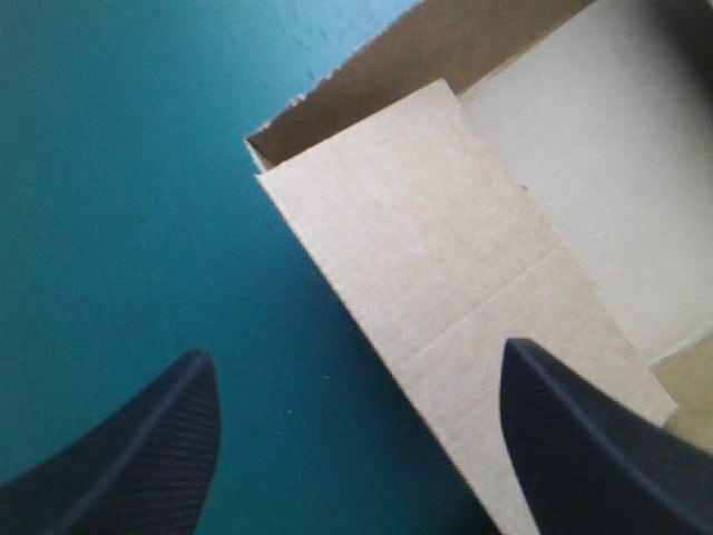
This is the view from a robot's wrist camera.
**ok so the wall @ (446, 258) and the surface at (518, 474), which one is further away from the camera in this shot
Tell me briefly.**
the wall @ (446, 258)

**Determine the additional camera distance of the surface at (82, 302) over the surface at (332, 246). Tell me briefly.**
Approximately 5.5 inches.

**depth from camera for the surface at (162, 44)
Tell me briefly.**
The depth is 13.7 inches.

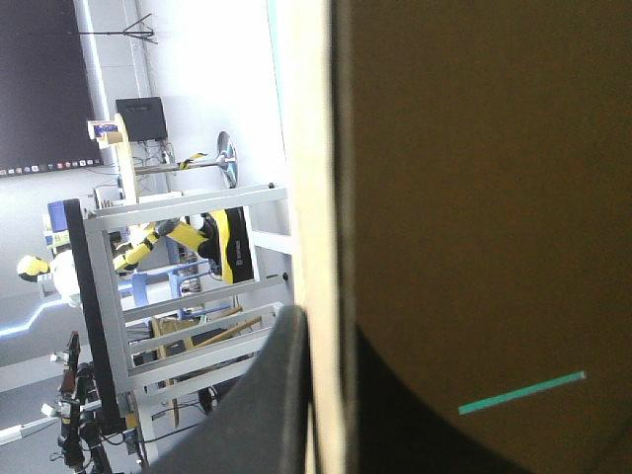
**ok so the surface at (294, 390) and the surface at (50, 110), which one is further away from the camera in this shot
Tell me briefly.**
the surface at (50, 110)

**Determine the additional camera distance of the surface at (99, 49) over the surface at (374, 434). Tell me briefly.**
Approximately 147.0 inches.

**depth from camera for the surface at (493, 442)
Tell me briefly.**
The depth is 5.9 inches.

